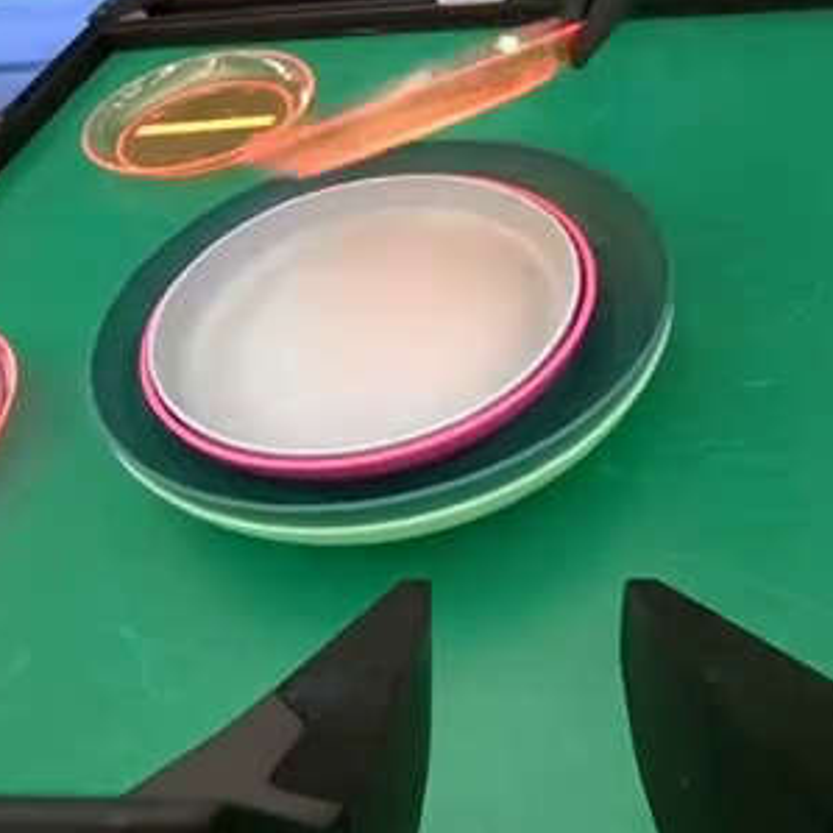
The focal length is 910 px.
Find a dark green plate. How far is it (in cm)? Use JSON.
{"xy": [243, 494], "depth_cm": 31.8}
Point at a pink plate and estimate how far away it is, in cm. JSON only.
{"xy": [427, 447], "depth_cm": 31.2}
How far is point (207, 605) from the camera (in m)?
0.344
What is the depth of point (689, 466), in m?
0.353
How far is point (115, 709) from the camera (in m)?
0.320
